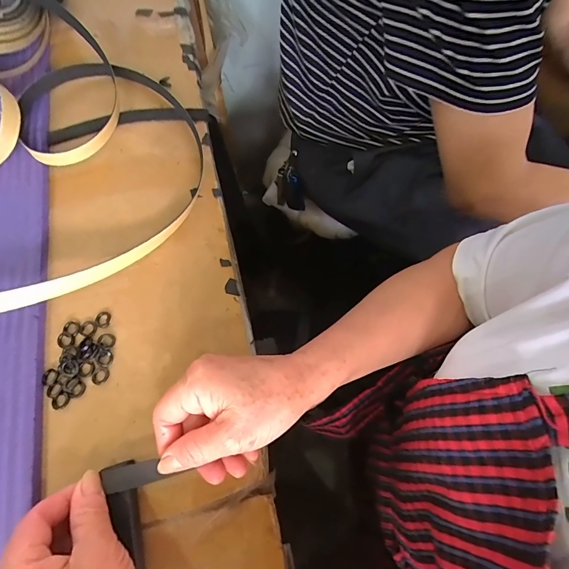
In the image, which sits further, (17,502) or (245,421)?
(17,502)

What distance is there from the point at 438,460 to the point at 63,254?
0.340 m

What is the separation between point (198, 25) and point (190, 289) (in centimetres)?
50.3

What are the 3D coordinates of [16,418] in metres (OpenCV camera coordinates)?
(-0.196, 0.098, 0.257)

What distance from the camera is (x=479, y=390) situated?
0.704 feet

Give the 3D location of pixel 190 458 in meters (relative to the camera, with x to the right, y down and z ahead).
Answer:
(-0.058, 0.107, 0.216)

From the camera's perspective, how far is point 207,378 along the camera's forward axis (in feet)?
0.708

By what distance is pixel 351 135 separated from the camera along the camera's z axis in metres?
0.532

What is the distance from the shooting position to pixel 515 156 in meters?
0.369

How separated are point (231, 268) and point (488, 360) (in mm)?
214

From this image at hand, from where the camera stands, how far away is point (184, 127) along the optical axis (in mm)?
368

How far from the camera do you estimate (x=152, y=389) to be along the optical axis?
26.5 centimetres

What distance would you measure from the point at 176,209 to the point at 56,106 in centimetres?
18.0

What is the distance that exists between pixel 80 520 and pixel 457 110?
439 mm

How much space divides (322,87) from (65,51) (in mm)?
319

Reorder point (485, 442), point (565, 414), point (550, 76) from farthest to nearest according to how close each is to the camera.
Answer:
1. point (550, 76)
2. point (485, 442)
3. point (565, 414)

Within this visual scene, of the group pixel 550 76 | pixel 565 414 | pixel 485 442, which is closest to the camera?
pixel 565 414

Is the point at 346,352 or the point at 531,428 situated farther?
the point at 346,352

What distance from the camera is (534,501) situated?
17.7 centimetres

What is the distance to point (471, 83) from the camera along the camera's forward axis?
316 mm

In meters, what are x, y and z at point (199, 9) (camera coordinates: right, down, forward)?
(-0.134, -0.432, 0.551)

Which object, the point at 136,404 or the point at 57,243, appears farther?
the point at 57,243

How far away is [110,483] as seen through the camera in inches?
9.04
